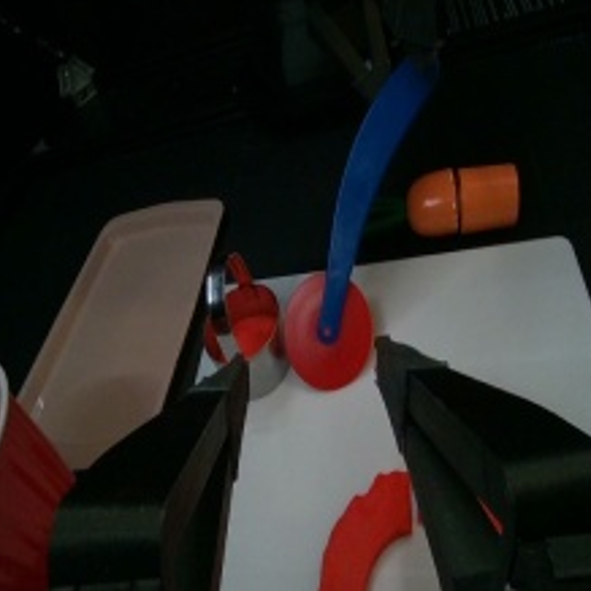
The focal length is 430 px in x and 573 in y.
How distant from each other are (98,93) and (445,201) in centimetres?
59.8

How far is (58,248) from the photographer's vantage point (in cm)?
49.0

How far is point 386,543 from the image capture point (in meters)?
0.219

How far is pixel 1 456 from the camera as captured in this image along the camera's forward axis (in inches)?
7.89

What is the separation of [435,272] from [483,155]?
4.29 inches

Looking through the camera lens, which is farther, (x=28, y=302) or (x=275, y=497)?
(x=28, y=302)

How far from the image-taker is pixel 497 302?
0.280 metres

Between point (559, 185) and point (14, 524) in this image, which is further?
point (559, 185)

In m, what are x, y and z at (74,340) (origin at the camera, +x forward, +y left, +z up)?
(0.392, 0.203, -0.031)

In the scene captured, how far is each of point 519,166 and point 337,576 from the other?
275mm

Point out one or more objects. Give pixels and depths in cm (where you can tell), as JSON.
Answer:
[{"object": "pizza cutter", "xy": [364, 207]}, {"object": "pinkish tray", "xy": [134, 315], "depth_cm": 38.4}, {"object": "orange toy carrot", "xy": [464, 199], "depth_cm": 29.9}]

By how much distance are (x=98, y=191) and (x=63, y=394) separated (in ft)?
0.774

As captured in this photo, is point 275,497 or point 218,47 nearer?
point 275,497

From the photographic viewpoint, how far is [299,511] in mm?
249

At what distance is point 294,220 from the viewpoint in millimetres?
387

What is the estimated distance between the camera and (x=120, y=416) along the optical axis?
1.076ft

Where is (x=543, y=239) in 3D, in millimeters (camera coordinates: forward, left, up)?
(294, -175, 29)

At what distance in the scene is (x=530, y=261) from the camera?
0.945 ft
